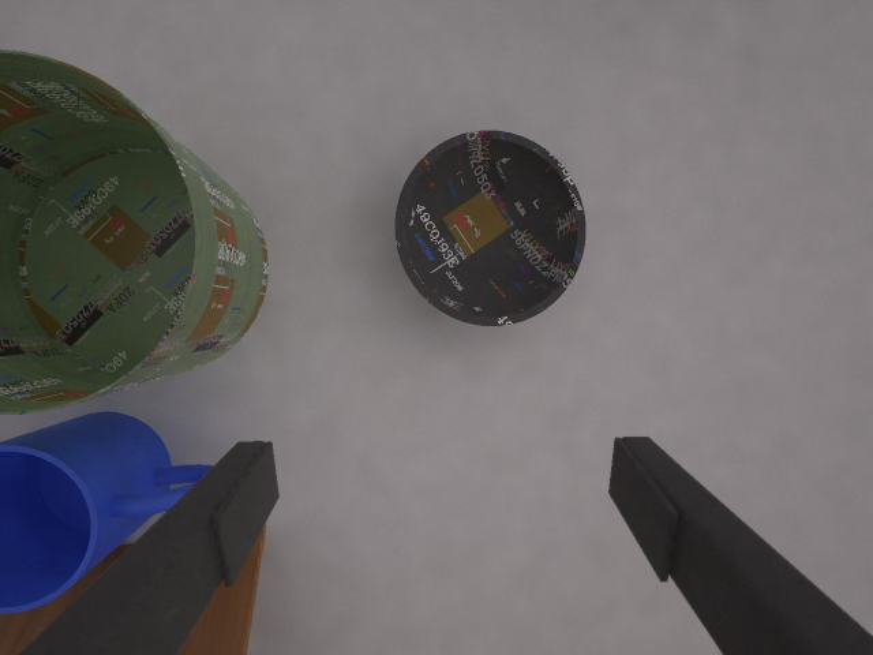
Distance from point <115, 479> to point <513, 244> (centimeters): 24.6
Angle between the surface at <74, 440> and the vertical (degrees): 0
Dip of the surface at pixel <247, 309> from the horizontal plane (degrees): 89
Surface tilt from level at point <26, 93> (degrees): 90
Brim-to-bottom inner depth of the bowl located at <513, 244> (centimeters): 2.8
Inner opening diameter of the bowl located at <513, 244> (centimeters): 9.9
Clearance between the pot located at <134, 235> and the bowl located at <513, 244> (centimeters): 7.6
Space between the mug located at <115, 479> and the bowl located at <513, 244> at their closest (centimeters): 14.1
